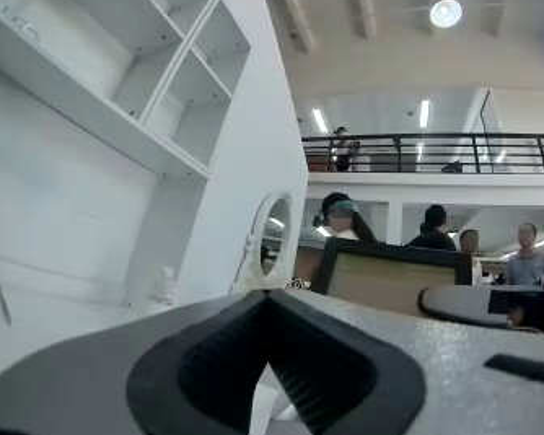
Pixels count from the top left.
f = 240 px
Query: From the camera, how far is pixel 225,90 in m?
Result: 0.79
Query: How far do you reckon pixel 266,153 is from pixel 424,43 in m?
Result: 5.23
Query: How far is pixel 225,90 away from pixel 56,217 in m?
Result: 0.69
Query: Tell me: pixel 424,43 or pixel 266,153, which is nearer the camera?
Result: pixel 266,153
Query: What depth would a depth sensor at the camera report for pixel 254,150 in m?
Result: 1.54
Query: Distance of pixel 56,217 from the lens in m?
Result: 0.57
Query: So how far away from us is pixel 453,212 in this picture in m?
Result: 3.94
